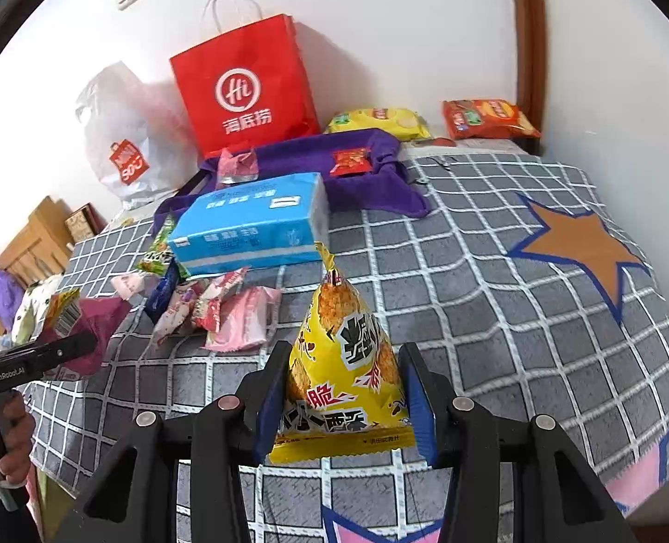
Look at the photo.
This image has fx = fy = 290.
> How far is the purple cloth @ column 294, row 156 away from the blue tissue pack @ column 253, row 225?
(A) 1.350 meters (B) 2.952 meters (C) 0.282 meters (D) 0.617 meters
C
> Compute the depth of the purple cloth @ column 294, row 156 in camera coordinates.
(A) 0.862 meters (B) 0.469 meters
B
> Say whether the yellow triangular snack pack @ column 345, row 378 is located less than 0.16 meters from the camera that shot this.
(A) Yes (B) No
A
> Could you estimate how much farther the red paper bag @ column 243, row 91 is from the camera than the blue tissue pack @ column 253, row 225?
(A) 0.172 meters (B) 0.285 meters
A
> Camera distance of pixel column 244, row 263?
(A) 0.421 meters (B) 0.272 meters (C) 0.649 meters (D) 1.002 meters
B
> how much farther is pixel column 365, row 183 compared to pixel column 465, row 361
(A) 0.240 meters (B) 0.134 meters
B
